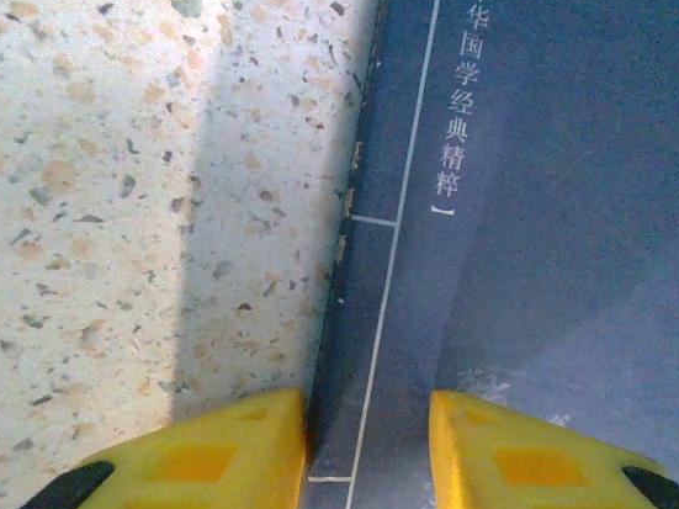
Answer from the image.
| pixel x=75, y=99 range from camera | 7.0 cm |
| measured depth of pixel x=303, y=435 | 9.4 cm |
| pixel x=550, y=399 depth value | 9.6 cm |
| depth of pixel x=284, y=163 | 8.7 cm |
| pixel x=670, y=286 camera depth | 9.5 cm |
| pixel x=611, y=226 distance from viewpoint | 9.3 cm |
